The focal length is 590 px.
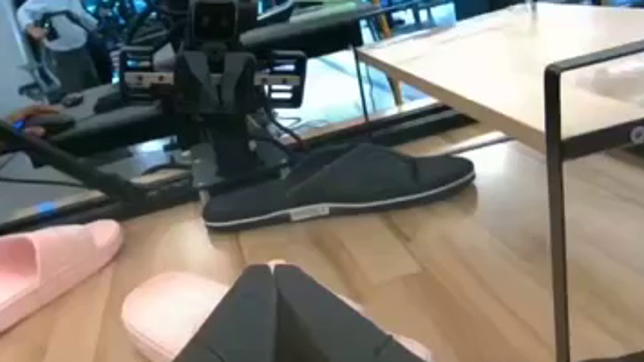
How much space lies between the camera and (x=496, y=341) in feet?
1.284

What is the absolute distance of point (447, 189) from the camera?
1.978ft

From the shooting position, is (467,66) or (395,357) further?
(467,66)

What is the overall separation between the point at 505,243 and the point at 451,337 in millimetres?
130

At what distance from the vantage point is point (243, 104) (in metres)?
0.569

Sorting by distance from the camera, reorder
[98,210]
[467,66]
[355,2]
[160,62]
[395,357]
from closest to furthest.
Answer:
[395,357], [467,66], [160,62], [98,210], [355,2]

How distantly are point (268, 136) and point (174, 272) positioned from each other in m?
0.266

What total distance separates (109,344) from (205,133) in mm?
379

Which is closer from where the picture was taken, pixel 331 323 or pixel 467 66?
pixel 331 323

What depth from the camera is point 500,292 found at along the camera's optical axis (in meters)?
0.440

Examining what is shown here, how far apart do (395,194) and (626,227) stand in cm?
19.4

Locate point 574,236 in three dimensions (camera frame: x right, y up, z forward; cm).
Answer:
(19.3, -4.3, 49.5)

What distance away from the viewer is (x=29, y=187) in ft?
2.730

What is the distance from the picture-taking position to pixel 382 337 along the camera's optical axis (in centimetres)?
7.8

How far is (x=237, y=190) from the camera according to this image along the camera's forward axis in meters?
0.716

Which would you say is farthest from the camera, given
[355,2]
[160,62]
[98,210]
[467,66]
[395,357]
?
[355,2]

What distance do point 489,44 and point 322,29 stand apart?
0.519 meters

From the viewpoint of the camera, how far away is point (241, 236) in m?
0.617

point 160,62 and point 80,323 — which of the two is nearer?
point 80,323

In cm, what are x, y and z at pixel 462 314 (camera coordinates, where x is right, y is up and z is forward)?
(9.4, -9.1, 42.4)

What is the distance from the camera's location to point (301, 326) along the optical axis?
8.3cm

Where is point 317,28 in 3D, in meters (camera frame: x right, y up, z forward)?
(-0.011, 0.262, 1.020)

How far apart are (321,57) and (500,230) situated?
23.74 inches
